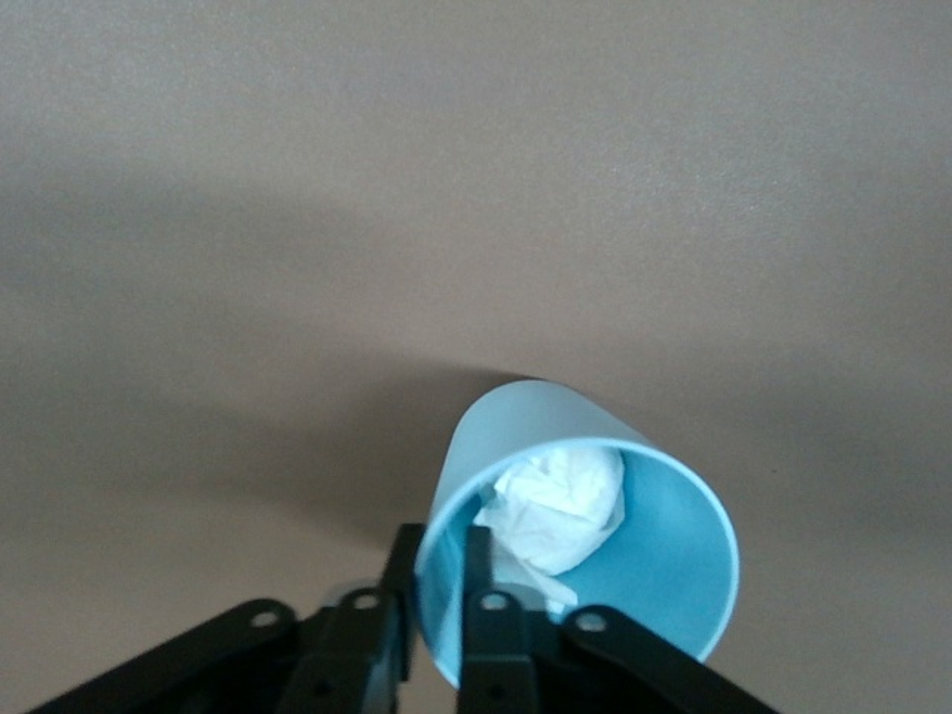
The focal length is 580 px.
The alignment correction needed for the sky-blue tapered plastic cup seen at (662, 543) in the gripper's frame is 63 mm right and 10 mm up.
